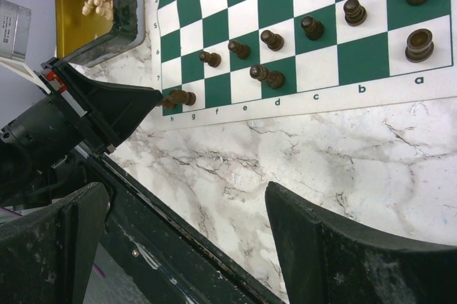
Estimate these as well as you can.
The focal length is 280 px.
Measured against the claw, the board at (348, 71) lies right.
To line the gripper up with the dark brown pawn at (272, 77), it needs to move 0.080 metres right.
Projected onto the approach axis, the distance from the fingertips to the board at (348, 71) comes to 0.125 metres.
The fingertips would draw even with the dark brown pawn at (272, 77) after a forward move of 0.142 metres.
